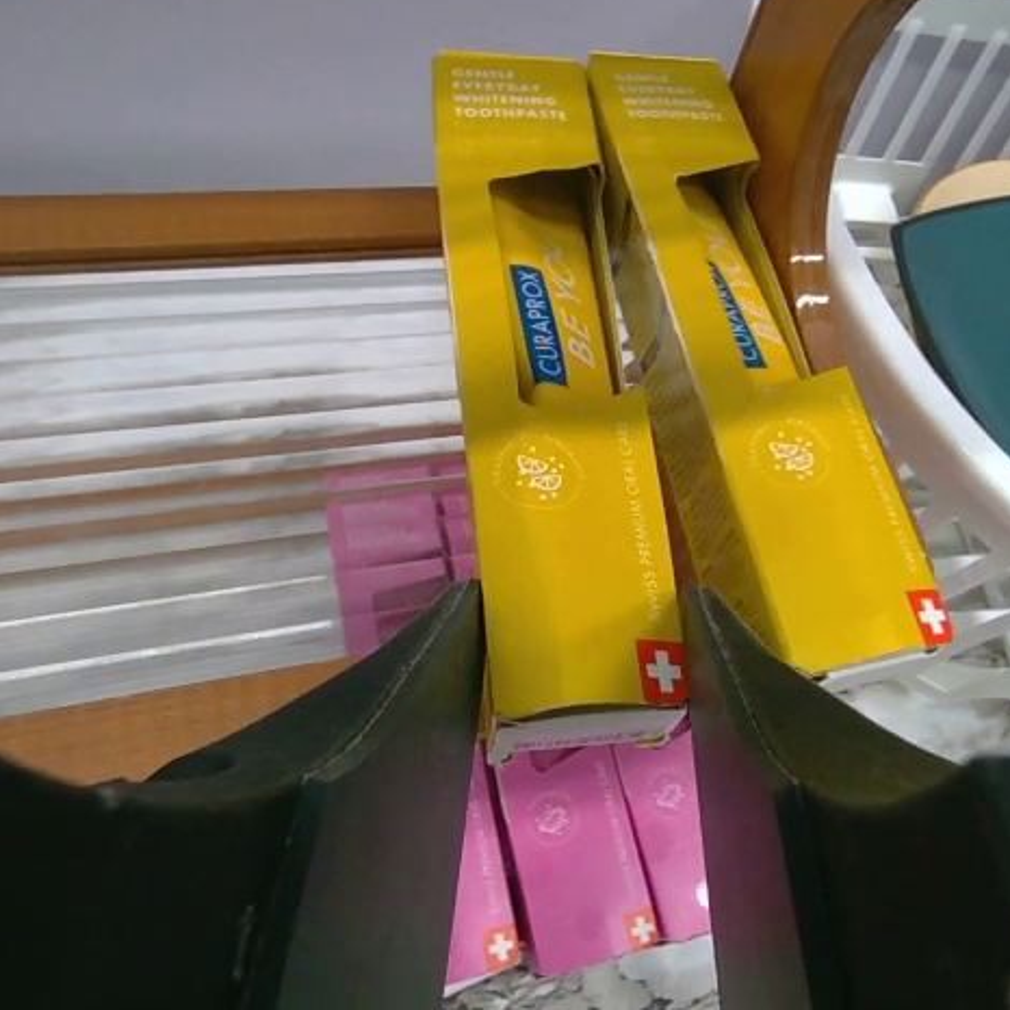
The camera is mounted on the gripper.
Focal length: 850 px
Operator: How far back from the lens is the pink carton near <586, 896>?
a) 104 cm b) 25 cm c) 51 cm d) 12 cm
Robot: b
Operator: Please work out how wide the pink carton near <586, 896> is.
a) 13 cm b) 7 cm c) 4 cm
Robot: c
Operator: Width of the yellow carton near <586, 653> please.
a) 3 cm b) 2 cm
Robot: a
